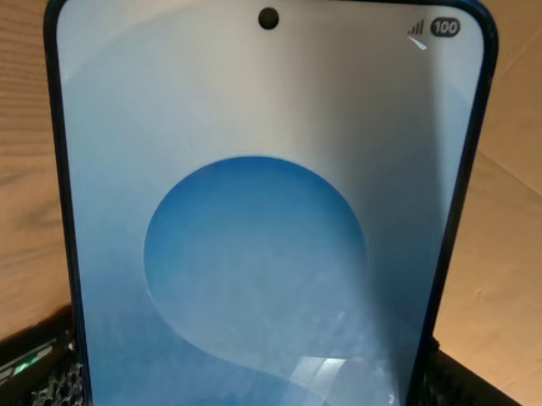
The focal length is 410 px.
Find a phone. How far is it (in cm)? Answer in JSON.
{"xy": [268, 120], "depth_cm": 7.3}
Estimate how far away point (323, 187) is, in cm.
7.6
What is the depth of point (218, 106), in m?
0.073
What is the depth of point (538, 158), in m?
0.723
